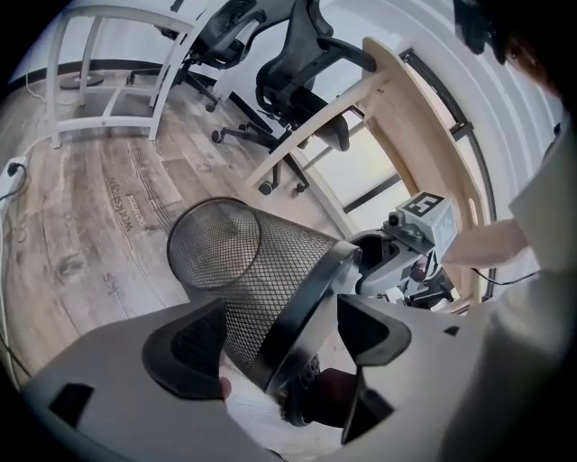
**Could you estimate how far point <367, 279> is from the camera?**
5.3 inches.

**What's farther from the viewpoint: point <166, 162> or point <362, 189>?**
Point <362, 189>.

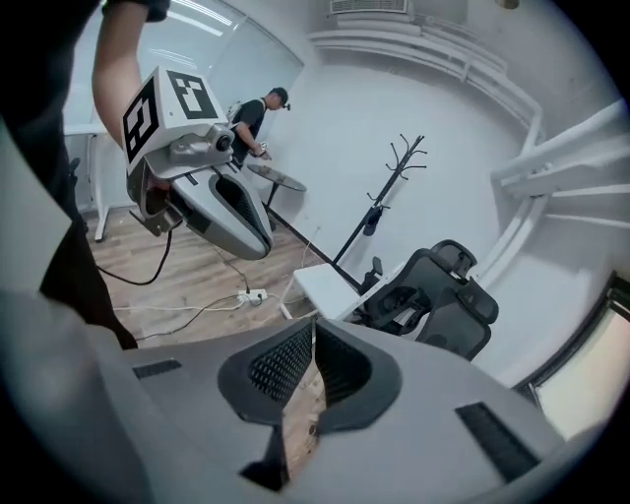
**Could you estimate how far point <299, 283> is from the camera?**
35.8 inches.

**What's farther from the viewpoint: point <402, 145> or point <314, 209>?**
Point <314, 209>.

